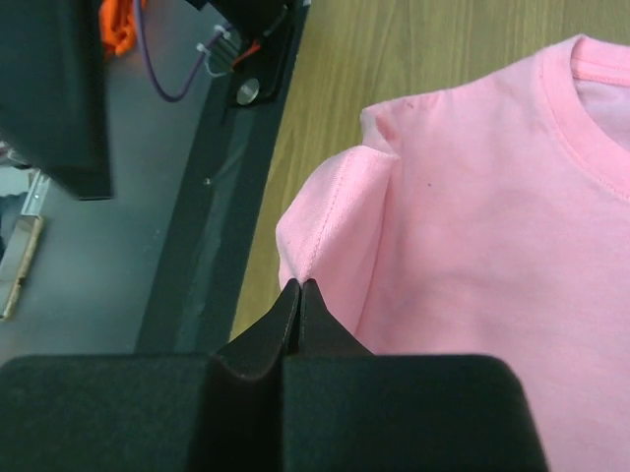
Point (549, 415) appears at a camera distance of 0.183 metres.
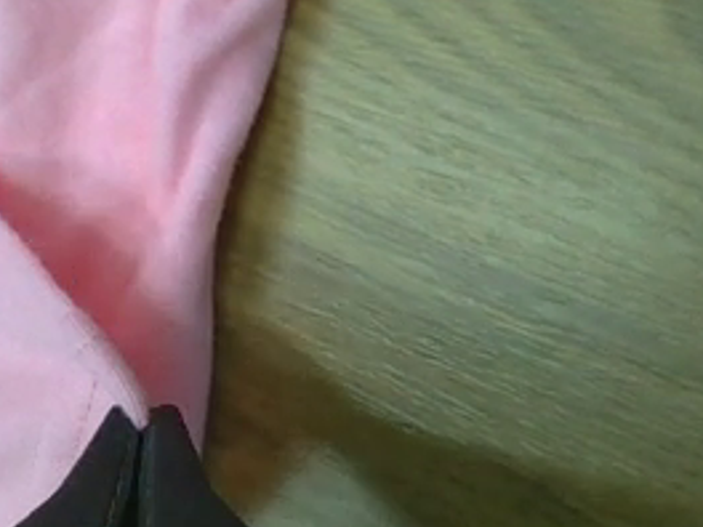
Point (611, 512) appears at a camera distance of 0.141 metres.
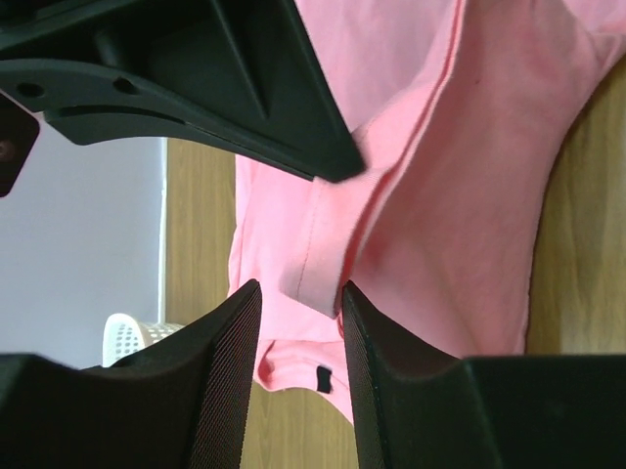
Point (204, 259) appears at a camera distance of 0.518 metres.
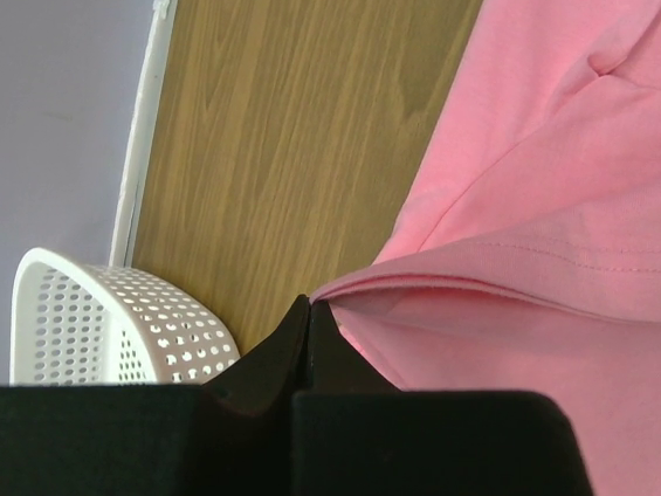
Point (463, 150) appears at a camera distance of 0.217 metres.
